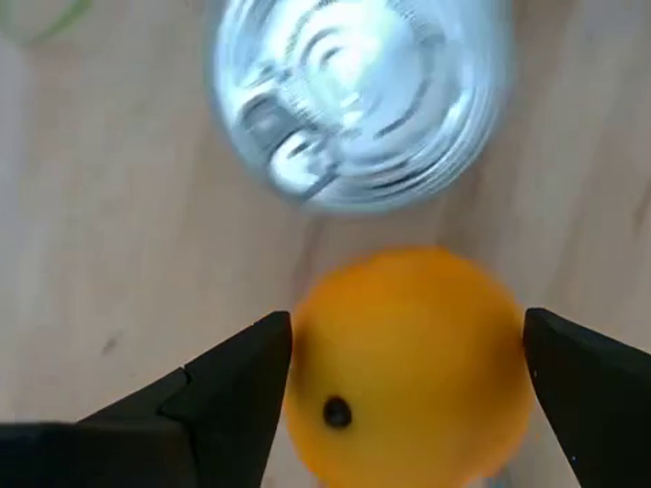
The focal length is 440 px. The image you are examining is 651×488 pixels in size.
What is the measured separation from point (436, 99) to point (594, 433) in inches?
3.62

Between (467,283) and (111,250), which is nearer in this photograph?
(467,283)

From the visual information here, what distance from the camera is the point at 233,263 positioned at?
17.2 centimetres

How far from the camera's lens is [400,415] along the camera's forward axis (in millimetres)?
104

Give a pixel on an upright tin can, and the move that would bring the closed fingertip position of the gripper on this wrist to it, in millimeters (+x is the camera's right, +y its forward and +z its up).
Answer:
(356, 94), offset (-11, 19, 63)

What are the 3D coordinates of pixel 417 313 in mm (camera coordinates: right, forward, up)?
(22, 106, -17)

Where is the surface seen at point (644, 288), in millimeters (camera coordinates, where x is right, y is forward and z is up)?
(123, 158, -17)

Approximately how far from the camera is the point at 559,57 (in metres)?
0.15

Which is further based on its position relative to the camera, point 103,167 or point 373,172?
point 103,167

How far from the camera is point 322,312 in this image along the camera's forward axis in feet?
0.37

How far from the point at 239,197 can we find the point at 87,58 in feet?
0.24

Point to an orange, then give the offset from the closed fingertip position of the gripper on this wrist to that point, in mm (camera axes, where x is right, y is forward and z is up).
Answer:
[402, 366], offset (-2, -6, -9)

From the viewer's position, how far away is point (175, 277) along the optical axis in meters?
0.17

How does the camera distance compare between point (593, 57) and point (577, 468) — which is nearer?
point (577, 468)

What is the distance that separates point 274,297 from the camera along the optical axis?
0.17 m

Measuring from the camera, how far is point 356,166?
0.13 meters

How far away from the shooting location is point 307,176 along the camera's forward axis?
0.13m

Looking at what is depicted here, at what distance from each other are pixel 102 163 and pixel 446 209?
13.0 cm
